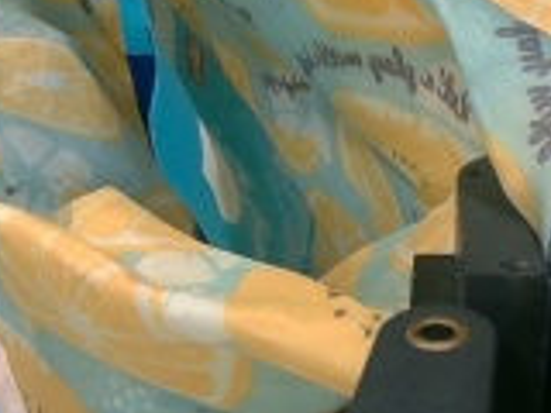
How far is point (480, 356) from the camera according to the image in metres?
0.066

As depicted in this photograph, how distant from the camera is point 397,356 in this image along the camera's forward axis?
0.222 ft

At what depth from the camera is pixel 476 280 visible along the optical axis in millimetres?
77

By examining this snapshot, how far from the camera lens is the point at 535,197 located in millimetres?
86

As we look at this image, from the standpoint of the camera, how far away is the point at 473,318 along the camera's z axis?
7.1cm

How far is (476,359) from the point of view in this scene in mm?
66

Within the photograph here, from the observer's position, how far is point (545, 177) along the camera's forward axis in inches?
3.39
